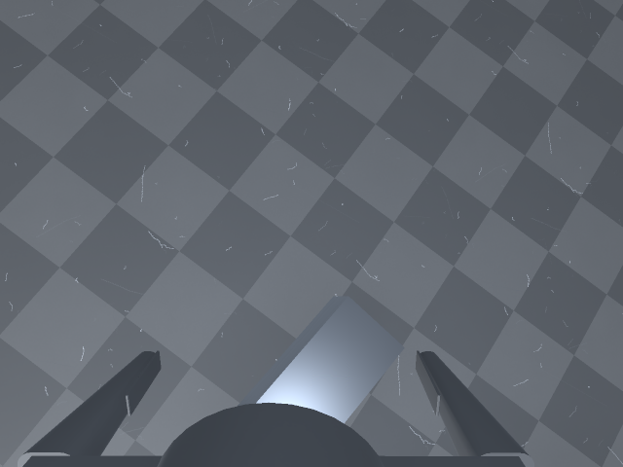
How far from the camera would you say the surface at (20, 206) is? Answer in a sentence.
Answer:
The picture puts the surface at (20, 206) at a depth of 6.9 inches.
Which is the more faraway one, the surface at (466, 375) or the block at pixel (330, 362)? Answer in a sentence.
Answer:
Of the surface at (466, 375) and the block at pixel (330, 362), the camera is farther from the surface at (466, 375).
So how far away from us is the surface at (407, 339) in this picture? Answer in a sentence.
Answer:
Looking through the camera, the surface at (407, 339) is about 7.3 inches away.
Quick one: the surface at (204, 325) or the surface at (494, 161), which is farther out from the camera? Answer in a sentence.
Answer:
Of the surface at (494, 161) and the surface at (204, 325), the more distant from the viewpoint is the surface at (494, 161).
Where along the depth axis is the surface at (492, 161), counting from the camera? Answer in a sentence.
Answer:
Relative to the camera, the surface at (492, 161) sits at a depth of 8.1 inches.
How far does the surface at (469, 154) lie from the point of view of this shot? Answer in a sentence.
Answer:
The surface at (469, 154) sits 8.0 inches from the camera.
